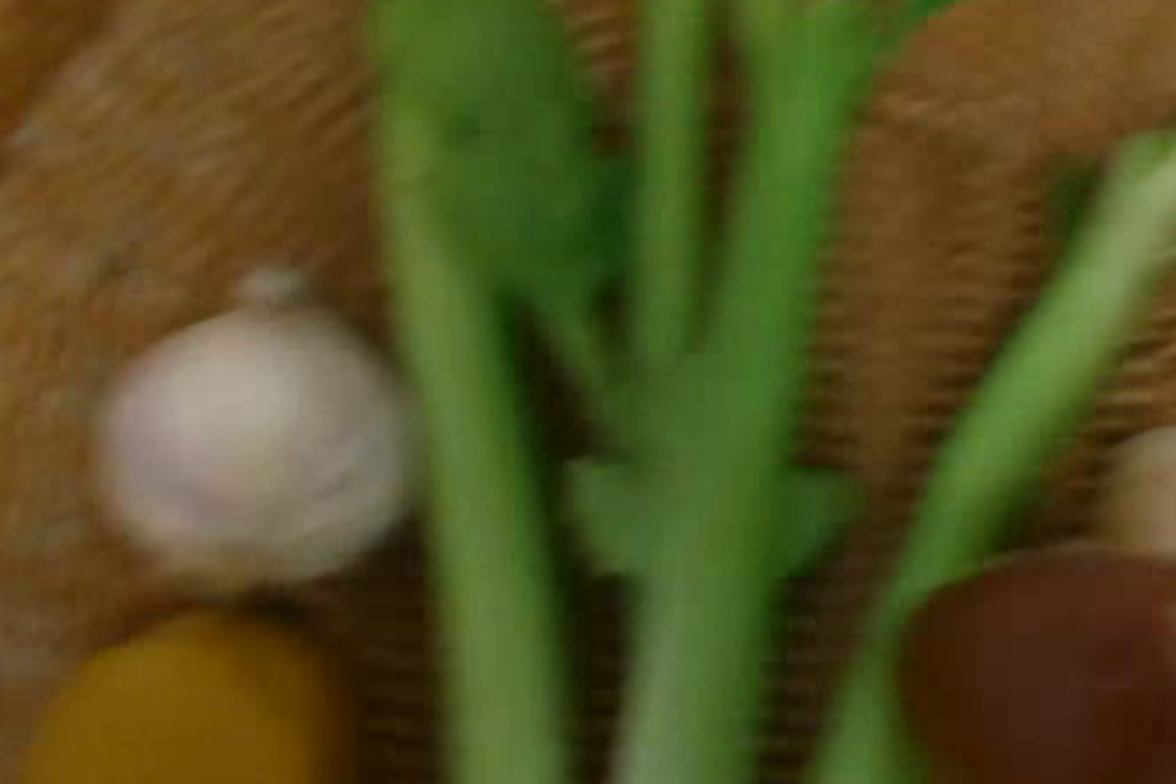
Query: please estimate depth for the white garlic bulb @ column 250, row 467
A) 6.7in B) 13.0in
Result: B
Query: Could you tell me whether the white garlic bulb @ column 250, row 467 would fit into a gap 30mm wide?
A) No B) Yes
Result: A
